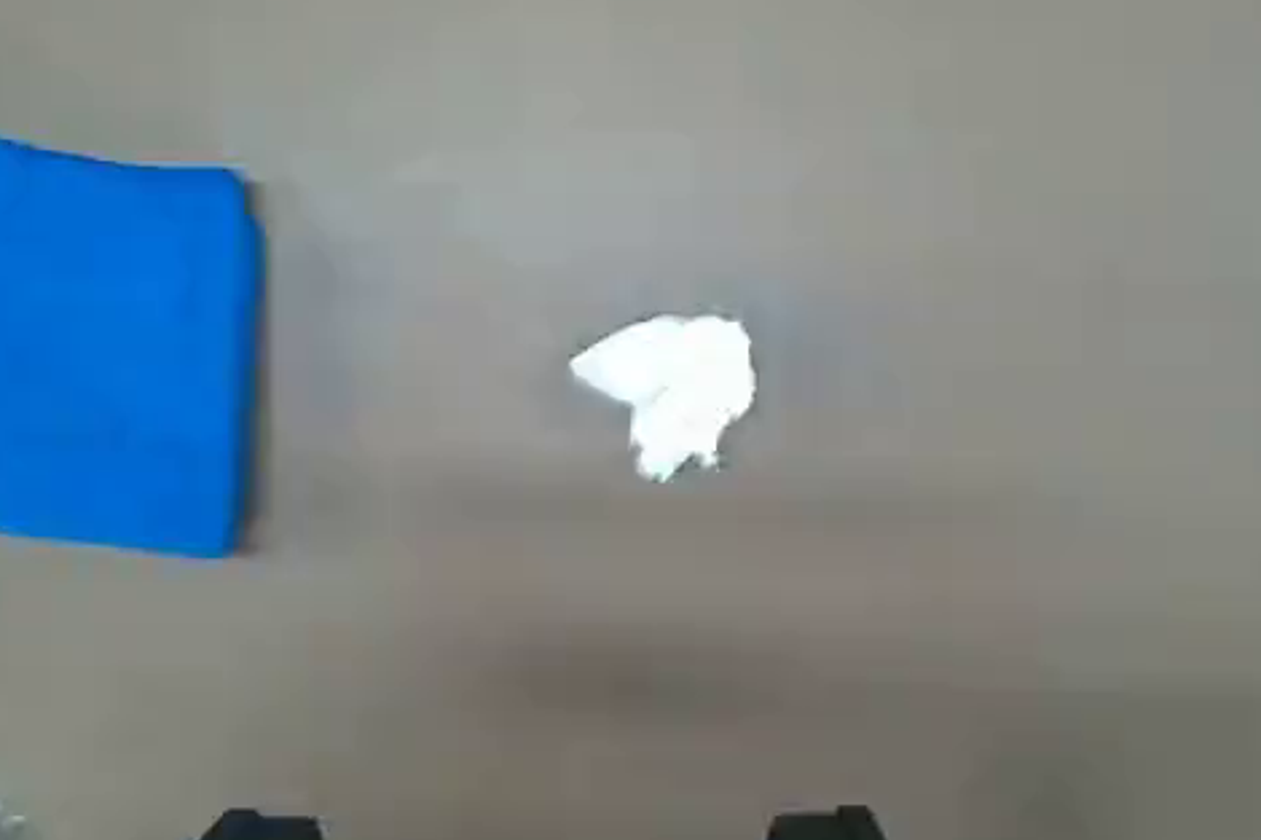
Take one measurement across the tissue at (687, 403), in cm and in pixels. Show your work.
True size: about 7.8 cm
Opposite edges: (641, 321), (718, 459)
Apparent size = sqrt((718 - 641)^2 + (459 - 321)^2) = 158 px
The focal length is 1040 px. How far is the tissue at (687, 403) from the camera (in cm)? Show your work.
Distance from the camera = focal length * true size / apparent size = 1040 * 7.8 / 158 = 51.3 cm
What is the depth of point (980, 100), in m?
0.498
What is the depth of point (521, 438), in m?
0.519
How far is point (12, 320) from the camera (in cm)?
48.0
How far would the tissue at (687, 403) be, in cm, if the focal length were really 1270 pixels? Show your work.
Distance from the camera = focal length * true size / apparent size = 1270 * 7.8 / 158 = 62.7 cm
